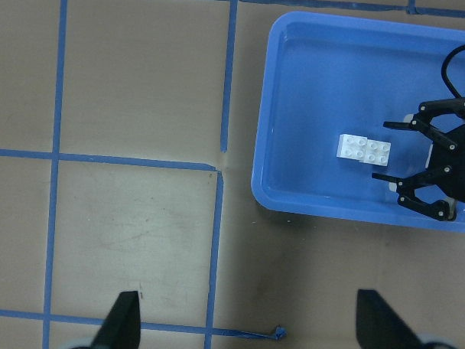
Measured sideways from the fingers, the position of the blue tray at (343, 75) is 155 millimetres right.
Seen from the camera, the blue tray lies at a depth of 498 millimetres.
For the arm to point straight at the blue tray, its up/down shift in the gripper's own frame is 146 millimetres up.
